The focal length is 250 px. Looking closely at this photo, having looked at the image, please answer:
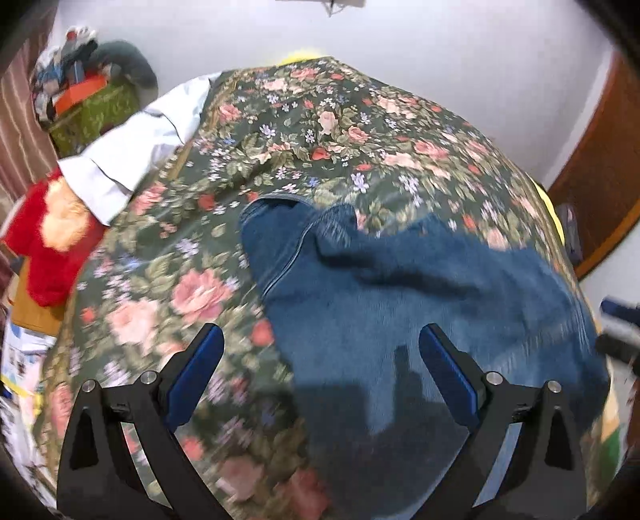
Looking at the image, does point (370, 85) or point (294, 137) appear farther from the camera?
point (370, 85)

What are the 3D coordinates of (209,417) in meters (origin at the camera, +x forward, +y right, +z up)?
(0.165, -0.097, -0.140)

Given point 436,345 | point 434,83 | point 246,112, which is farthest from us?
point 434,83

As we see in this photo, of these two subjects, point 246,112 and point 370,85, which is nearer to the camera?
point 246,112

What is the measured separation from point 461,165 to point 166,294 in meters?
0.43

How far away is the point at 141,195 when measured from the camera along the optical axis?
24.6cm

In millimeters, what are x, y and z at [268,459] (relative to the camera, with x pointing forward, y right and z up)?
(157, -46, -176)

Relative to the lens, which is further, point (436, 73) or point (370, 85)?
point (436, 73)

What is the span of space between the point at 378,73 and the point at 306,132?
104.5 cm

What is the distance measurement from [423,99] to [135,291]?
70.3 cm

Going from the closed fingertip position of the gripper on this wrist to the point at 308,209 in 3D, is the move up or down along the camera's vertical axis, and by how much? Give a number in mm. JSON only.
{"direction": "up", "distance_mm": 78}

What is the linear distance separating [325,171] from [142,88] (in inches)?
58.03

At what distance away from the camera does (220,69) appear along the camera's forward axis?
94.1 centimetres

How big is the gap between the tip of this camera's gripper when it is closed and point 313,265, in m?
0.07

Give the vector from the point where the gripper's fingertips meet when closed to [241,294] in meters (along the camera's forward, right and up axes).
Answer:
(0.106, -0.080, -0.002)

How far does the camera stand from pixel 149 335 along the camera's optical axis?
0.592 feet

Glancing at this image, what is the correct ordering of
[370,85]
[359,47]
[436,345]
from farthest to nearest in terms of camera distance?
[359,47], [370,85], [436,345]

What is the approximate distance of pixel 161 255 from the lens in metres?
0.23

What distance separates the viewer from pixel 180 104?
1.303ft

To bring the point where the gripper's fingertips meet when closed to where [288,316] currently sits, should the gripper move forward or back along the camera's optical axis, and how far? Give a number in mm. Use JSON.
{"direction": "forward", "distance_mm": 53}

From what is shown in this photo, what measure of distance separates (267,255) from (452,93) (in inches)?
59.79

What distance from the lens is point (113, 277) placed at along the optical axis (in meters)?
0.19

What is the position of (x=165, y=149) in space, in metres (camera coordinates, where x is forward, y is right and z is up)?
(0.348, -0.281, 0.195)

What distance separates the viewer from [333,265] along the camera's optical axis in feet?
0.61

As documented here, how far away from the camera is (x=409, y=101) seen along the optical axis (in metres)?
0.48

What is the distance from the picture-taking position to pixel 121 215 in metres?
0.24

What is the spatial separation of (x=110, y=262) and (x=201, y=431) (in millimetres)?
197
